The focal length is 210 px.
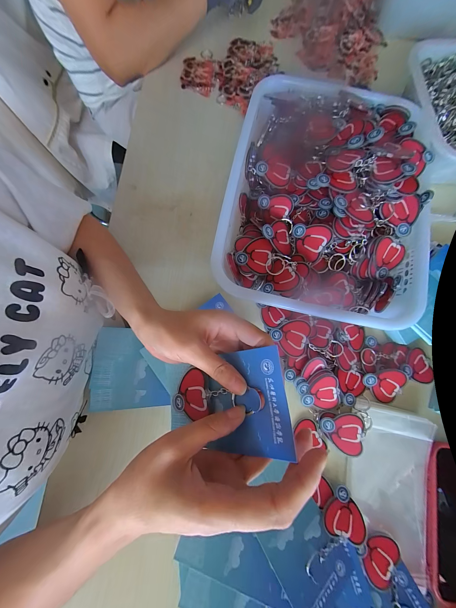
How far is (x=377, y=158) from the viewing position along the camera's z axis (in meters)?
0.271

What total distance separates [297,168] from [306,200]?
0.047m

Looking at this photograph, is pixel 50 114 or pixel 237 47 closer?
pixel 237 47

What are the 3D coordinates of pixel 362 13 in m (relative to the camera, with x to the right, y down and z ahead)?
(0.282, -0.611, 0.451)

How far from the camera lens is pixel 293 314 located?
0.316 meters

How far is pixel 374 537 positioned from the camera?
263mm

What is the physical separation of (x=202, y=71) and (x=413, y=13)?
43.6cm

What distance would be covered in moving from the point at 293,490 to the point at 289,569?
0.205 meters

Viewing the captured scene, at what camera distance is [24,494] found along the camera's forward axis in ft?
0.590

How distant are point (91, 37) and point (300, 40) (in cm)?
40.9

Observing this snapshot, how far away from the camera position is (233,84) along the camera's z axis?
0.411 metres

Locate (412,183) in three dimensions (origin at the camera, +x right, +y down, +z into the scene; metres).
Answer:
(0.233, -0.153, 0.271)

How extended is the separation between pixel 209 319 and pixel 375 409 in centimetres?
27.2

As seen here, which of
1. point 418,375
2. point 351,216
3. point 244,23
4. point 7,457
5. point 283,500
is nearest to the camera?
point 283,500

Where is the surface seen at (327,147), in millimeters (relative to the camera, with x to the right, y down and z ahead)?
(140, -219, 300)

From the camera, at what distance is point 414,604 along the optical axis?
9.57 inches

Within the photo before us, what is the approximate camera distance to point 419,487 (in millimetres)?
278

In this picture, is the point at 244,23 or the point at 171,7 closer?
the point at 171,7

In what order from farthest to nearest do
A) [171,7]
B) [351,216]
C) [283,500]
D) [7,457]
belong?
[171,7] > [351,216] > [7,457] > [283,500]

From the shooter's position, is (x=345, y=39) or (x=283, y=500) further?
(x=345, y=39)

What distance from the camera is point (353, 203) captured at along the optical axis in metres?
0.283

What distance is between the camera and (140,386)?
28.1 centimetres

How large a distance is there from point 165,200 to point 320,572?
535mm
